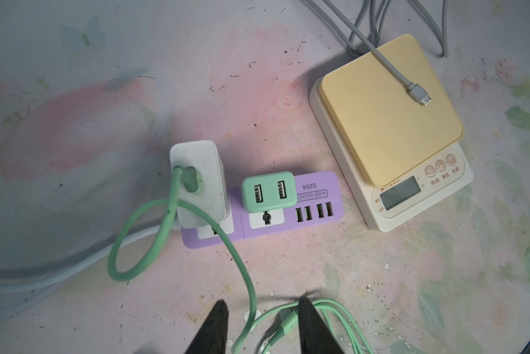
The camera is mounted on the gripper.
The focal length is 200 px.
The sideways direction that takes the gripper toward the yellow-topped scale seen at (390,116) is right.
To reach the purple power strip, the white adapter would have to move horizontally in the image, toward the right.
To place the green USB charger at the yellow-topped scale seen at (390,116), the robot would have to move it horizontally to the right in the image.
Along the image's vertical axis, the purple power strip is displaced from the yellow-topped scale seen at (390,116) in this direction: down.
Pushing the white adapter to the purple power strip moves it, in depth from the camera, farther
toward the yellow-topped scale seen at (390,116), the camera-relative depth direction for the white adapter: farther
